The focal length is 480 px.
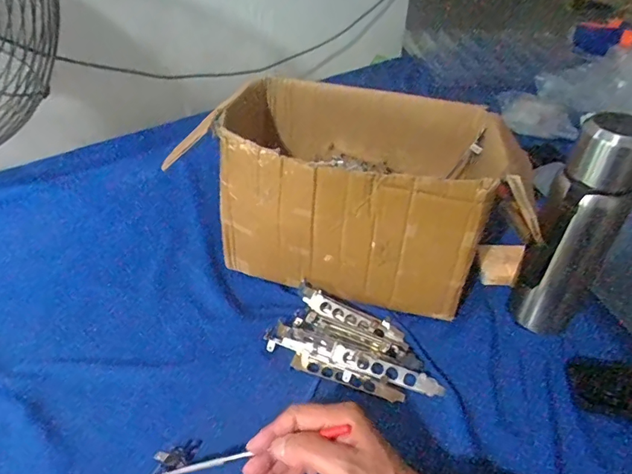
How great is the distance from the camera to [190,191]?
69.5 cm

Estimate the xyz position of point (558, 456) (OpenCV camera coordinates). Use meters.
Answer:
(0.223, 0.202, 0.440)

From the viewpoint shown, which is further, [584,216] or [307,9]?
[307,9]

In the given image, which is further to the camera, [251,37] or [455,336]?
[251,37]

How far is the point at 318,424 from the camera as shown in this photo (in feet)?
1.218

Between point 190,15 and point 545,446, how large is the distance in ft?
3.720

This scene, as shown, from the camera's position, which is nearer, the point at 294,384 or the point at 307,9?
the point at 294,384

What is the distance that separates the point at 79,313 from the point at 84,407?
131 millimetres

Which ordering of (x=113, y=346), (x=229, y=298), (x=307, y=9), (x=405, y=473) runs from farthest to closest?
(x=307, y=9), (x=229, y=298), (x=113, y=346), (x=405, y=473)

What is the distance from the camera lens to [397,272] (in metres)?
0.533

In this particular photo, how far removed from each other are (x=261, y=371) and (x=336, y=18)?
3.011ft

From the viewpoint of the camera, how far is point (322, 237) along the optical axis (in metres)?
0.519

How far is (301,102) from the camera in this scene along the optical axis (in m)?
0.662

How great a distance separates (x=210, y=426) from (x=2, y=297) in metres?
0.314

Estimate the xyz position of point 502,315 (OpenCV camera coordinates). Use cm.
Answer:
(22.5, 9.5, 57.7)

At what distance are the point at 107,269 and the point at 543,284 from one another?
1.740ft

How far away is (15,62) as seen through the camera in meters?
0.574

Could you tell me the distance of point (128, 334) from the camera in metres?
0.535

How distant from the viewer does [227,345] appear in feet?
1.727

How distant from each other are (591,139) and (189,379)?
45.1 centimetres

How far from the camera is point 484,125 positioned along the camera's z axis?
0.577 metres

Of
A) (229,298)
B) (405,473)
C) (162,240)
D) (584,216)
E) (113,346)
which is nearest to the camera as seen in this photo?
(405,473)

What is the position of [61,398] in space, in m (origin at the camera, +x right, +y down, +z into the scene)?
(-0.249, 0.158, 0.467)
